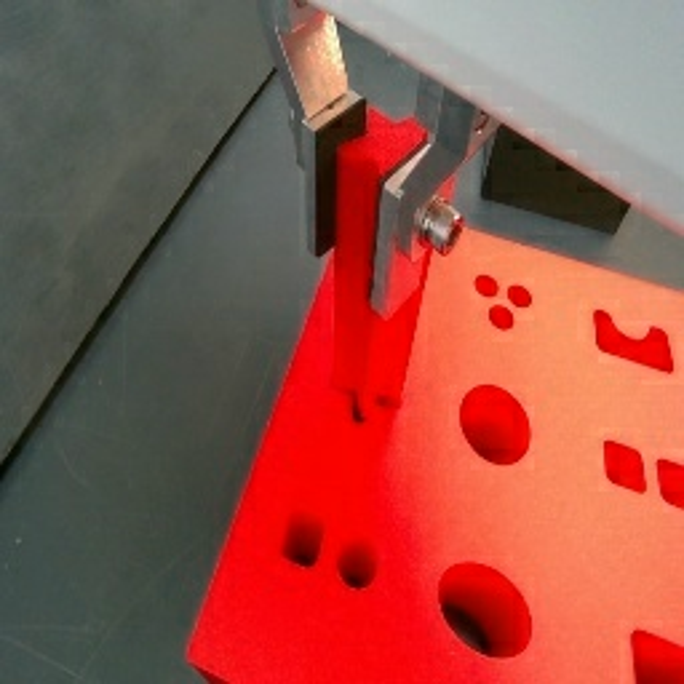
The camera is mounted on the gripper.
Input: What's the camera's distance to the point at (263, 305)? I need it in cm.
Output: 31.1
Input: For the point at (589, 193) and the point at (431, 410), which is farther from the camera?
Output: point at (589, 193)
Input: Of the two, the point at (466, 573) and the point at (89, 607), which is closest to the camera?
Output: point at (466, 573)
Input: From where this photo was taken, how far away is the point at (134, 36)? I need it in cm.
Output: 34.4
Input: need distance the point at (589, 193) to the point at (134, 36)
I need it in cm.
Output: 39.3
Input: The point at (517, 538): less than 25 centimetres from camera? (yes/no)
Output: Yes.
